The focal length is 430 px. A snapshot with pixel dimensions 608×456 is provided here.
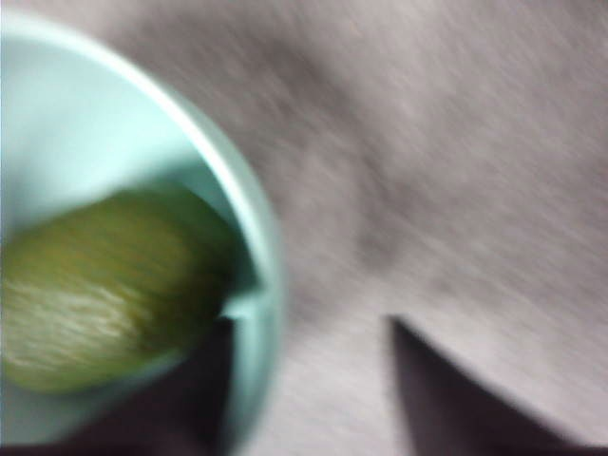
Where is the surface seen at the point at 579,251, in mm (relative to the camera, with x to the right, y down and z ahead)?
(77, 7, 124)

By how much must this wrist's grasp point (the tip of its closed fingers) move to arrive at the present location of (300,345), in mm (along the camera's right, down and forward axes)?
(-5, 12, 25)

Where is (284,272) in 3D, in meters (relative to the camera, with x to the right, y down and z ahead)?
(-0.009, 0.015, 0.143)

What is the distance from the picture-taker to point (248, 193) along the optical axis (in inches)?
3.88

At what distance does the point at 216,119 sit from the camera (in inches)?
5.32

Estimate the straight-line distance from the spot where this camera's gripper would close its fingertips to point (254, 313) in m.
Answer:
0.025

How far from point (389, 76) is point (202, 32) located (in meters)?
0.058

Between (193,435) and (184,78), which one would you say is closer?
(193,435)

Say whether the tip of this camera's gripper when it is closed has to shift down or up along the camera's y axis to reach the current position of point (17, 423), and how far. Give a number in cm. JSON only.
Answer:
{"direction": "down", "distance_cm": 2.5}

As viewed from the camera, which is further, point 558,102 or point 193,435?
point 558,102

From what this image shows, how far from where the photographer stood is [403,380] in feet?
0.315

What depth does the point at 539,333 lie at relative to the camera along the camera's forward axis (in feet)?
0.432

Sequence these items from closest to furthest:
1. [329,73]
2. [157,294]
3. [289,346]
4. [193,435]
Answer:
[193,435] < [157,294] < [329,73] < [289,346]

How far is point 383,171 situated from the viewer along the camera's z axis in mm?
129

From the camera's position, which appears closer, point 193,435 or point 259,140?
point 193,435

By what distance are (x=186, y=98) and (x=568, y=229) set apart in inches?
4.75

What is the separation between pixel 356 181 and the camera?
0.131 m

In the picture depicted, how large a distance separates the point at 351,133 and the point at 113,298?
0.079 meters

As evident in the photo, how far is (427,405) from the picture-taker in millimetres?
81

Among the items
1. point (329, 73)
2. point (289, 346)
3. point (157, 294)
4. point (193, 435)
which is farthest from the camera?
point (289, 346)

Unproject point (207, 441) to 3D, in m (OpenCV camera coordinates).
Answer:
(-0.020, 0.042, 0.085)

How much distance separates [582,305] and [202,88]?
0.132 meters

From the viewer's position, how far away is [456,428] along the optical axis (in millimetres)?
70

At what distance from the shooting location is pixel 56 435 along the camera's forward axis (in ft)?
0.401

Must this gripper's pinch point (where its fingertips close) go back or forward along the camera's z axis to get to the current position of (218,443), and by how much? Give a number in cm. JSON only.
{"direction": "back", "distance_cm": 3.2}

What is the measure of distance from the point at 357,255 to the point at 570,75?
76 mm
